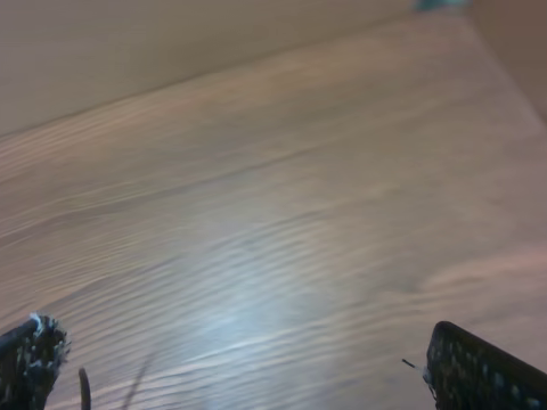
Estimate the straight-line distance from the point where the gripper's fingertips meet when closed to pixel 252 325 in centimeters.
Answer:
33.7

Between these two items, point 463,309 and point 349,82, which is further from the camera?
point 349,82

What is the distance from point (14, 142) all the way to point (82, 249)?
208 millimetres

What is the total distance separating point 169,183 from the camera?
0.481m

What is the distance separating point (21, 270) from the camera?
441mm

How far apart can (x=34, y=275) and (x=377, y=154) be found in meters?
0.461

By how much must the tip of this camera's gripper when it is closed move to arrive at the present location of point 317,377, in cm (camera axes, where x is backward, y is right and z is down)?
(-30.1, 5.2, 14.9)

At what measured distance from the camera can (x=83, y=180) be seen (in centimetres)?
48.5

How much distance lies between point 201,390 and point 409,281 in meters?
0.261

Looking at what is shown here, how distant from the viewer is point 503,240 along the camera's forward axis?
1.467ft

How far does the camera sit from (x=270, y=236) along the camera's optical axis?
0.453m

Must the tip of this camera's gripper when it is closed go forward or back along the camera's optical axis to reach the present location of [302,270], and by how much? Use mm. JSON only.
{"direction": "forward", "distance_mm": 343}

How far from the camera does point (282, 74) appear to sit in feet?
1.778

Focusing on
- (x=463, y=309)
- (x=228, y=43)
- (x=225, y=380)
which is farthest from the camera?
(x=228, y=43)

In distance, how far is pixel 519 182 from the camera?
473mm

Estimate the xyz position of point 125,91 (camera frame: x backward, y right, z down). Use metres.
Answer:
(-0.523, -0.215, -0.165)

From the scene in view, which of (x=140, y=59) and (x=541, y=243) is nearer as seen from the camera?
(x=541, y=243)

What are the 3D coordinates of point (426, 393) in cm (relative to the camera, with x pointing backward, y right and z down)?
(-39.0, 15.7, 19.4)

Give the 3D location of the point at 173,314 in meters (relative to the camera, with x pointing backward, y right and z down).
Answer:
(-0.420, -0.115, 0.127)

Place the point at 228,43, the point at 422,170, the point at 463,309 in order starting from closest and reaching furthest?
the point at 463,309 → the point at 422,170 → the point at 228,43

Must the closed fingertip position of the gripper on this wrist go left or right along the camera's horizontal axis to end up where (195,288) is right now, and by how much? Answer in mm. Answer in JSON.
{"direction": "left", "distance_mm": 86}

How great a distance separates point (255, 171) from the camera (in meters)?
0.485

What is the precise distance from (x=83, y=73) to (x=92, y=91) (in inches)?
1.36

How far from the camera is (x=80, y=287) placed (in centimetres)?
43.3

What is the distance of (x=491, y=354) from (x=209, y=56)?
1.714ft

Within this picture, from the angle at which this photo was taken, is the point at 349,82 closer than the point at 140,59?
No

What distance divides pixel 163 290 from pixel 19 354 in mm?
374
